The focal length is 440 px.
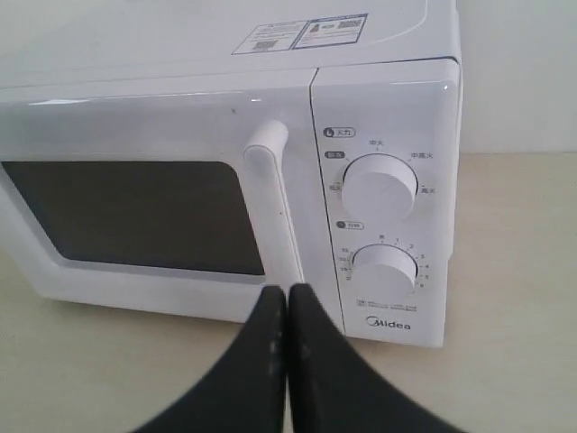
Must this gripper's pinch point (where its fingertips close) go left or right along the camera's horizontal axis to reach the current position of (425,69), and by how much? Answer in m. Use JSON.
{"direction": "right", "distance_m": 0.079}

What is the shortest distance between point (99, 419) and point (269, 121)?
1.035 ft

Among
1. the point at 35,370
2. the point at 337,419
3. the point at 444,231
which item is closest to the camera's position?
the point at 337,419

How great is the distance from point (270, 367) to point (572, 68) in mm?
605

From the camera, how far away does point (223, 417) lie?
6.2cm

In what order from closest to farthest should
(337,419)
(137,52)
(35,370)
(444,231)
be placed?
(337,419) → (444,231) → (137,52) → (35,370)

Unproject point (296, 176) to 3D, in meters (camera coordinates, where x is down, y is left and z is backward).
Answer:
(-0.014, -0.006, -0.306)

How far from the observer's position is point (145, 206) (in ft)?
1.227

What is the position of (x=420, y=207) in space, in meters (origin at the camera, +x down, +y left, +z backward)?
(0.007, -0.087, -0.291)

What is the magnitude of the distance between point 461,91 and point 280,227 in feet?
0.441

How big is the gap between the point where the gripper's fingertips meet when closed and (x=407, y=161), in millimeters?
177

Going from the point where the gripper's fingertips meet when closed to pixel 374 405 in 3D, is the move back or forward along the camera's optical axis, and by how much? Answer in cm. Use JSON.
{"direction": "back", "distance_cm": 5.5}

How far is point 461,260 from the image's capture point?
485 millimetres

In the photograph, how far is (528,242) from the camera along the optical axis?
19.29 inches

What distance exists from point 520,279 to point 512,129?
0.247 metres

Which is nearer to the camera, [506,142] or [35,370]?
[35,370]

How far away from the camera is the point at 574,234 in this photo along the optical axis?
0.487m

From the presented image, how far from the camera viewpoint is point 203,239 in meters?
0.384

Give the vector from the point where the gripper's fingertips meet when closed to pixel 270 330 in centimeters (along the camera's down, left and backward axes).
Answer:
(-0.5, 0.3, 2.9)

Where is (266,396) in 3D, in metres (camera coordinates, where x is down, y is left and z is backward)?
(0.031, 0.003, -0.069)

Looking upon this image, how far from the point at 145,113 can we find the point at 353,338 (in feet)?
0.915

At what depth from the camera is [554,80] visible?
1.819 ft

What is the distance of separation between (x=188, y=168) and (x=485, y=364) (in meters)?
0.297

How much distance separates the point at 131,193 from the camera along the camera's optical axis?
0.367 metres

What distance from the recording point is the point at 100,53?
0.391 meters

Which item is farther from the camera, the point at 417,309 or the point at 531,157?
the point at 531,157

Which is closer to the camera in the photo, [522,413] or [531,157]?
[522,413]
